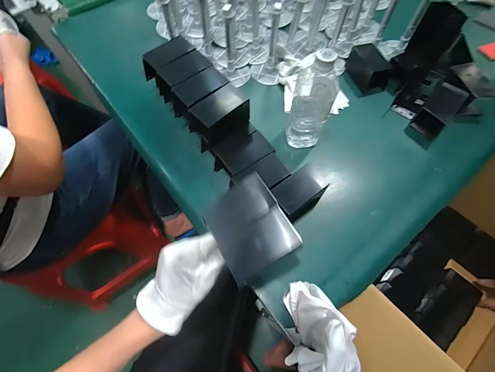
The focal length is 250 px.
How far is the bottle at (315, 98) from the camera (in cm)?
45.7
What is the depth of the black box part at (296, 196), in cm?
45.2
